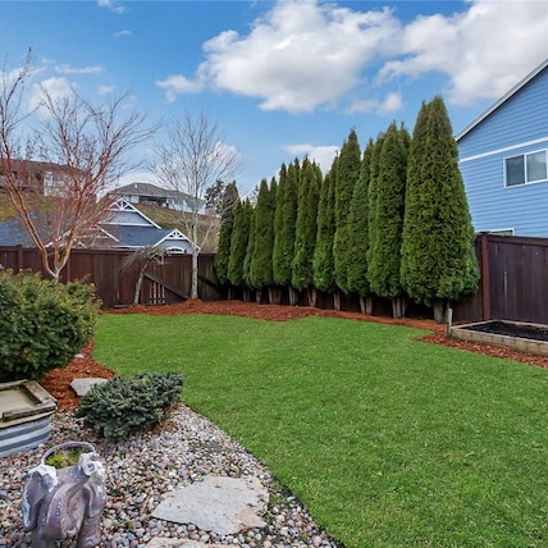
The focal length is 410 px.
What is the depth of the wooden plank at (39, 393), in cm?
315.2
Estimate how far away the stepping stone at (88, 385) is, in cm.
385.0
